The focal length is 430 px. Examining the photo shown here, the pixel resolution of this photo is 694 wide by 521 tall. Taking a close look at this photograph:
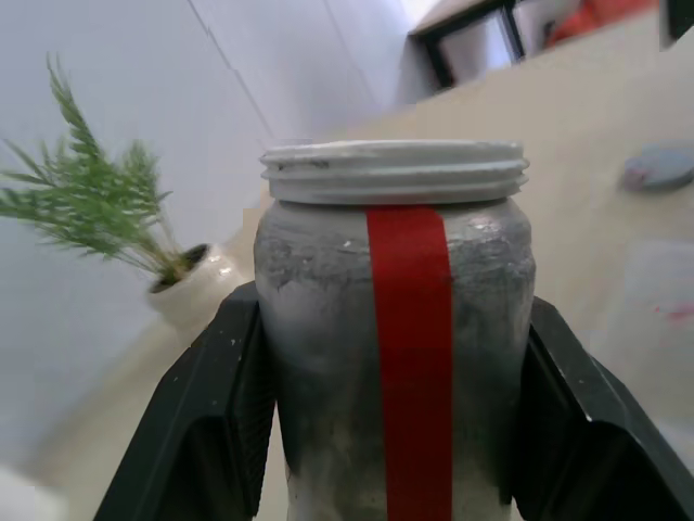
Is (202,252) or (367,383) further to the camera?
(202,252)

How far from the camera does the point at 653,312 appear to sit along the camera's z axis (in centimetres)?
23.3

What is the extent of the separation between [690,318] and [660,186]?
0.135 m

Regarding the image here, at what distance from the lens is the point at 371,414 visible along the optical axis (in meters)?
0.063

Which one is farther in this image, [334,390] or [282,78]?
[282,78]

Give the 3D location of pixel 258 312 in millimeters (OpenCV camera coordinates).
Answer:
(-16, 9, 76)

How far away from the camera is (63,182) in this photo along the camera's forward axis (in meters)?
0.369

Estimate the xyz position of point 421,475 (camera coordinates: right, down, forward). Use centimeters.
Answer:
(1.1, 3.3, 6.5)

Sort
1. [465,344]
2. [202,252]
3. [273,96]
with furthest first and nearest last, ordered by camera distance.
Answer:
[273,96]
[202,252]
[465,344]

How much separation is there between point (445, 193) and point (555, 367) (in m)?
0.030

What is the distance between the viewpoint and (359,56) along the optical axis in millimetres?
929

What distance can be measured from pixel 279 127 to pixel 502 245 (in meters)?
0.791

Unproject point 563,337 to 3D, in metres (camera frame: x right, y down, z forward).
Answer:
(0.035, 0.012, 0.069)

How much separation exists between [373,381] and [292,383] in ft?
0.049

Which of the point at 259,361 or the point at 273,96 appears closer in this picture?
the point at 259,361

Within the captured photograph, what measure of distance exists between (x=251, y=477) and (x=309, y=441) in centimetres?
1.1

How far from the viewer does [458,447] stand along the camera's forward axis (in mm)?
65

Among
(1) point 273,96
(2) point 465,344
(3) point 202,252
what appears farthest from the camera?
(1) point 273,96

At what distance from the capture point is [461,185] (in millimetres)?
62

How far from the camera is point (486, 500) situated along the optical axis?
2.79 inches

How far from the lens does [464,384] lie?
2.44 inches

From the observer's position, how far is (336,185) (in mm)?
62
